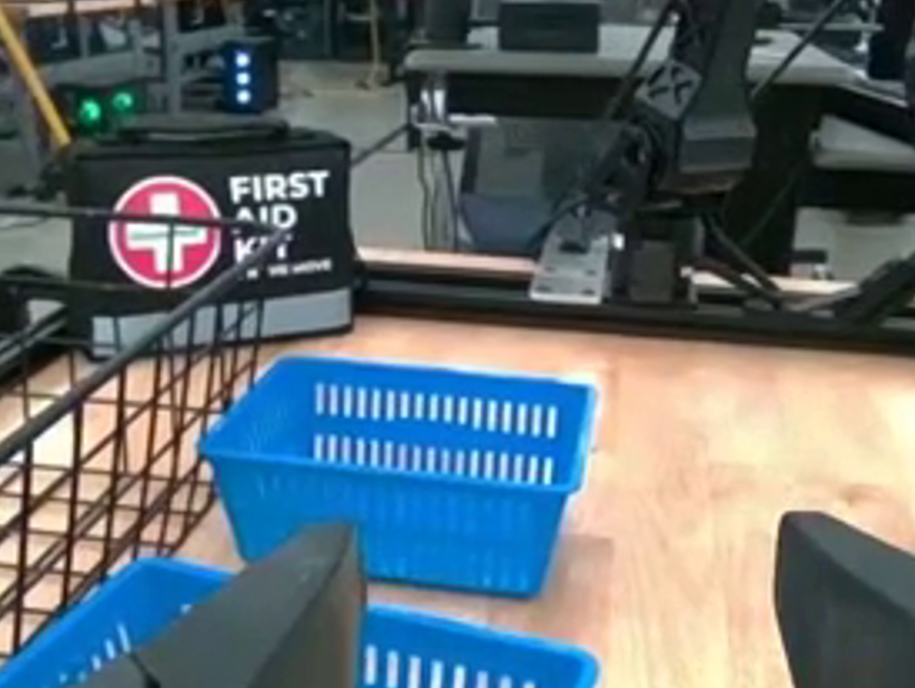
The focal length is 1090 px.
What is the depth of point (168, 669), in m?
0.071
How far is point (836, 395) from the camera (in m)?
0.643
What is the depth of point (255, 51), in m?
4.150
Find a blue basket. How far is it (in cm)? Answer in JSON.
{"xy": [362, 435], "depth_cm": 51.2}
